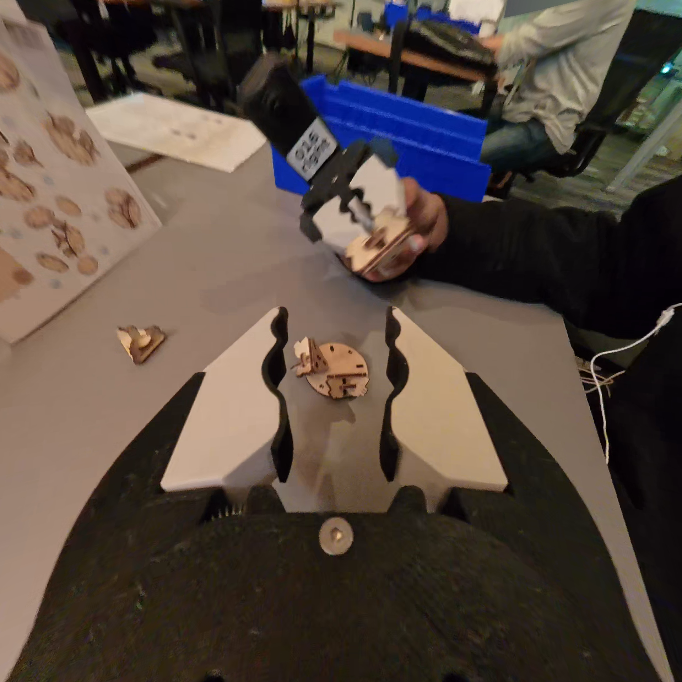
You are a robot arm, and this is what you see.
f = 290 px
<question>how far is the spot at pixel (x=556, y=309) from the spot at pixel (x=530, y=209) in real life
(in centimetres) Answer in JSON.</question>
<answer>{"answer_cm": 12.4}</answer>
<question>Could you estimate how far the spot at pixel (x=634, y=36) is from the camera, in centimetres? Answer in JSON.</question>
<answer>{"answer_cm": 135.6}</answer>
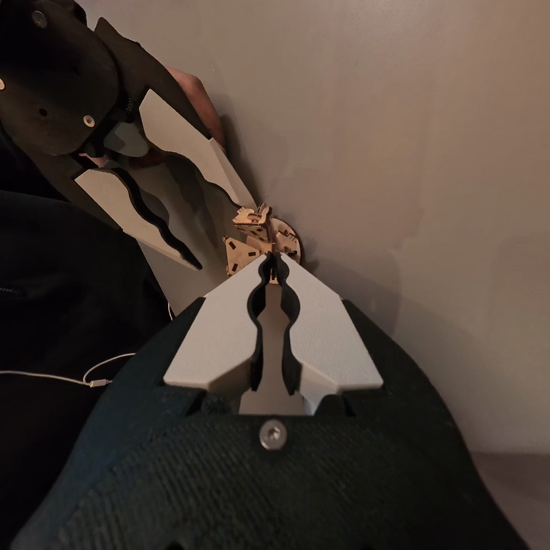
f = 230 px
<question>how far is the spot at pixel (x=206, y=30) from the spot at pixel (x=222, y=287) in real life
(in centimetres) Answer in JSON.</question>
<answer>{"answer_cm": 21.5}</answer>
<question>Could you estimate how far the spot at pixel (x=7, y=35) is from the camera, in centimetres? Answer in JSON.</question>
<answer>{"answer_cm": 11.6}</answer>
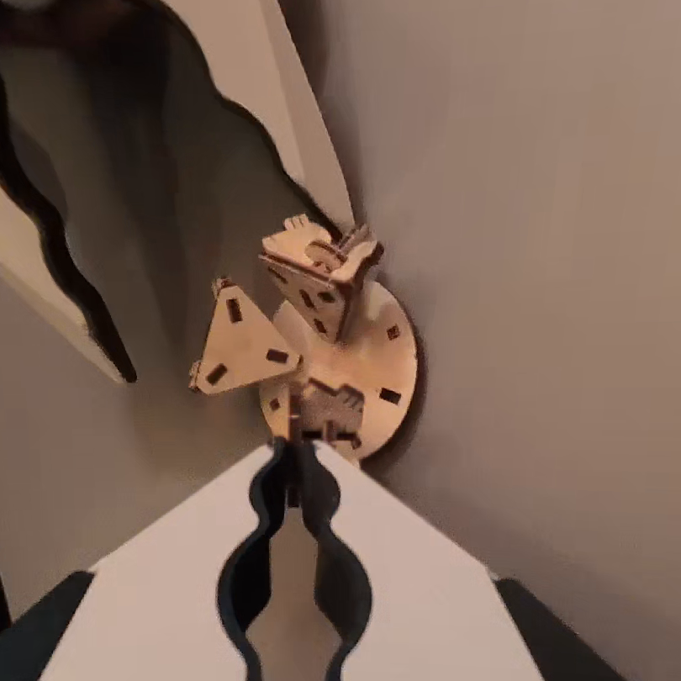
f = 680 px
<question>how far is the spot at pixel (x=570, y=305) from the spot at pixel (x=192, y=254) in real life
(in centimetres) Answer in JSON.</question>
<answer>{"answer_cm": 12.5}</answer>
<question>Could you estimate how far the spot at pixel (x=192, y=254) is from the camera, in centimetres? Answer in JSON.</question>
<answer>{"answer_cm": 23.4}</answer>
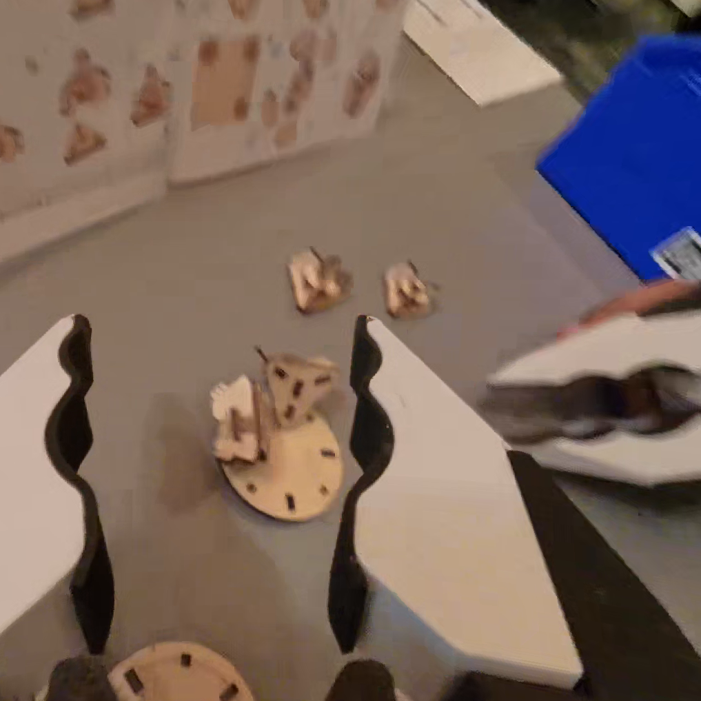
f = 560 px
<question>how far is the spot at pixel (x=132, y=43) from the spot at pixel (x=171, y=631) in real life
(in centimetres) Answer in JSON.</question>
<answer>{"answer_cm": 20.2}</answer>
<question>Could you estimate how far the spot at pixel (x=167, y=698) is from the camera, in centimetres? Answer in JSON.</question>
<answer>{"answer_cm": 14.3}</answer>
